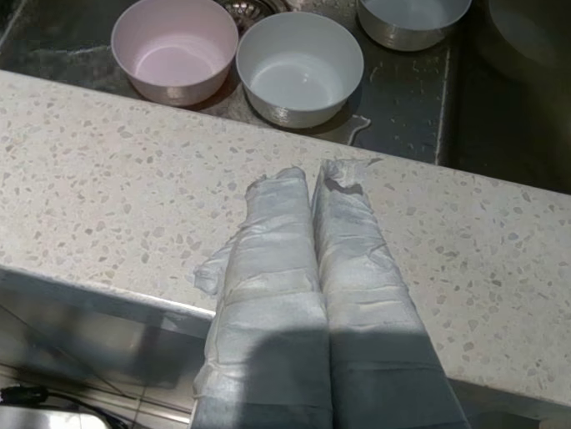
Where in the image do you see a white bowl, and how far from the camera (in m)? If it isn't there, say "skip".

(298,68), 0.57 meters

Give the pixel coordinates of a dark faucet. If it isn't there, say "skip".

skip

